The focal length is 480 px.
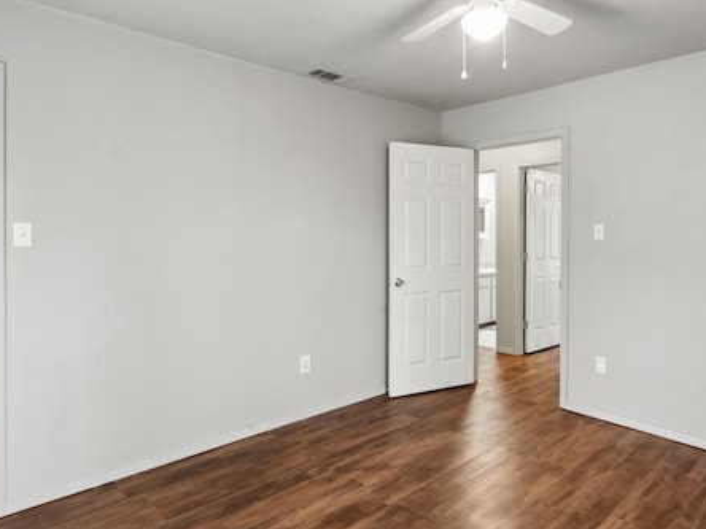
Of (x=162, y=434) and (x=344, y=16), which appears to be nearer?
(x=344, y=16)

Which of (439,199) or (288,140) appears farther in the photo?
(439,199)

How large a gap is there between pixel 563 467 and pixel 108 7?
11.7 ft

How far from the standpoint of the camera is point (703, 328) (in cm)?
295

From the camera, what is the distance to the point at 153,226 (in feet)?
9.57

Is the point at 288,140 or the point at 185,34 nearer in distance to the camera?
the point at 185,34

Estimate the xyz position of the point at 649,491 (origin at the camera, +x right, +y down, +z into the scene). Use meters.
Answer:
(1.58, 1.21, 2.52)

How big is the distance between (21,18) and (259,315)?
2.11 meters

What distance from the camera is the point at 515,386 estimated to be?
4247mm

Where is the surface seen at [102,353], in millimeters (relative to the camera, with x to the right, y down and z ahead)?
(-1371, 483, 2779)

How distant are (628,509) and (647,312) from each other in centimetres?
139

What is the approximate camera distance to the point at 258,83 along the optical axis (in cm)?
331

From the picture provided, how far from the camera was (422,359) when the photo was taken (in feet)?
13.7

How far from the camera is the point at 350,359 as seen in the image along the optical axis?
13.0 ft

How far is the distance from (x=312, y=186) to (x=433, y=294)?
56.2 inches

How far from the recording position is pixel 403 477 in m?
2.76

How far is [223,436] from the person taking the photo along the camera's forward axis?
3.27 metres

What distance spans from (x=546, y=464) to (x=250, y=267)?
2.24 metres

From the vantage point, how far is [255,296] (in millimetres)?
3383

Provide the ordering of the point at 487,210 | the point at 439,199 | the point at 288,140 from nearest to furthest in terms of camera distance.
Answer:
the point at 288,140 → the point at 439,199 → the point at 487,210

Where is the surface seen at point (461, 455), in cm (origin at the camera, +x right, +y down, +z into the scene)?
(68, 117, 300)

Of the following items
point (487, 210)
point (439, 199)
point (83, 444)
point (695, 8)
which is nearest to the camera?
point (695, 8)

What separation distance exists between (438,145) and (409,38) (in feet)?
7.73
